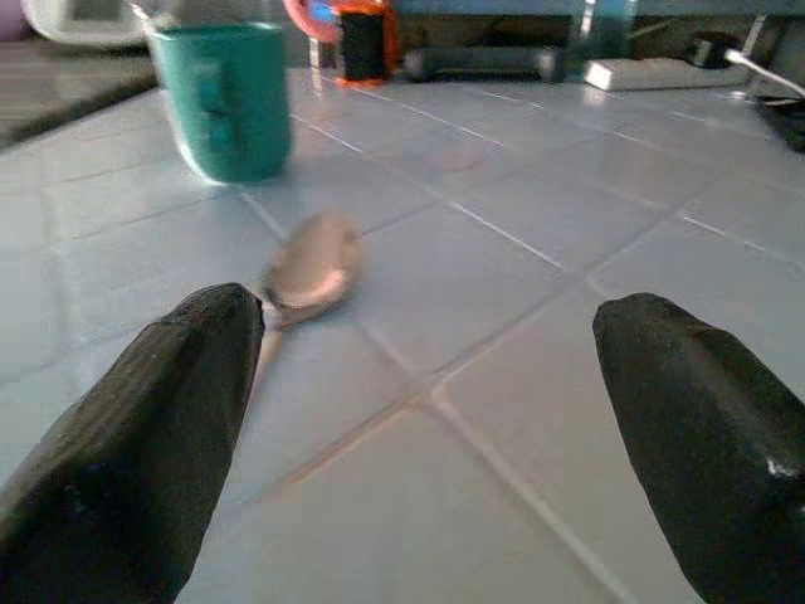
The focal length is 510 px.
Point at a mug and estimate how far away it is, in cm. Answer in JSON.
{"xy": [222, 72], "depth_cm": 28.8}
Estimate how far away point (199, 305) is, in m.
0.083
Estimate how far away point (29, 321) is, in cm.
21.7
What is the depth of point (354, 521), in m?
0.141
